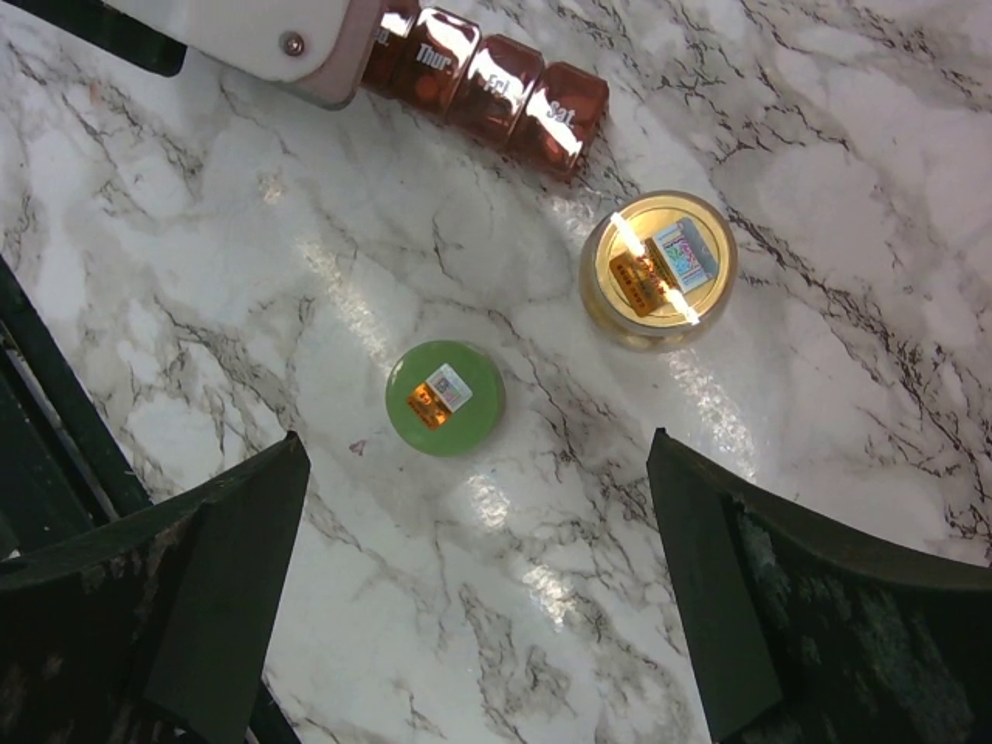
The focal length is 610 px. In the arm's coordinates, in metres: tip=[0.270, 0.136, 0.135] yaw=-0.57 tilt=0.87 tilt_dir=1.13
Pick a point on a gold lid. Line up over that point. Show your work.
Gold lid: at (656, 210)
Going straight down, the gripper lands at: (528, 415)
Error right in the image ≈ 0.047 m
Error up in the image ≈ 0.064 m
Image right, in the arm's axes = (cos(yaw), sin(yaw)) = (cos(-0.57), sin(-0.57)) = (0.842, -0.540)
Image up, in the arm's axes = (-sin(yaw), cos(yaw)) = (0.540, 0.842)
Move = error right × image right + error up × image up = 0.047 × (0.842, -0.540) + 0.064 × (0.540, 0.842) = (0.074, 0.029) m
New position = tip + move = (0.270, 0.136) + (0.074, 0.029) = (0.344, 0.165) m
Length of the move = √(0.074² + 0.029²) = 0.079 m
Lined up before the move (within 0.02 m)? 0.079 ≥ 0.02, so no
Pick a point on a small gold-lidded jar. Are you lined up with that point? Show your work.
Small gold-lidded jar: at (656, 282)
Going straight down, the gripper lands at: (528, 415)
Error right in the image ≈ 0.047 m
Error up in the image ≈ 0.044 m
Image right, in the arm's axes = (cos(yaw), sin(yaw)) = (cos(-0.57), sin(-0.57)) = (0.842, -0.540)
Image up, in the arm's axes = (-sin(yaw), cos(yaw)) = (0.540, 0.842)
Move = error right × image right + error up × image up = 0.047 × (0.842, -0.540) + 0.044 × (0.540, 0.842) = (0.063, 0.012) m
New position = tip + move = (0.270, 0.136) + (0.063, 0.012) = (0.333, 0.148) m
Length of the move = √(0.063² + 0.012²) = 0.064 m
Lined up (within 0.02 m)? 0.064 ≥ 0.02, so no
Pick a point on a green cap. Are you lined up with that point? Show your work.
Green cap: at (453, 383)
Going straight down, the gripper lands at: (528, 415)
Error right in the image ≈ -0.029 m
Error up in the image ≈ 0.016 m
Image right, in the arm's axes = (cos(yaw), sin(yaw)) = (cos(-0.57), sin(-0.57)) = (0.842, -0.540)
Image up, in the arm's axes = (-sin(yaw), cos(yaw)) = (0.540, 0.842)
Move = error right × image right + error up × image up = -0.029 × (0.842, -0.540) + 0.016 × (0.540, 0.842) = (-0.016, 0.029) m
New position = tip + move = (0.270, 0.136) + (-0.016, 0.029) = (0.254, 0.165) m
Length of the move = √((-0.016)² + 0.029²) = 0.033 m
Lined up (within 0.02 m)? 0.033 ≥ 0.02, so no
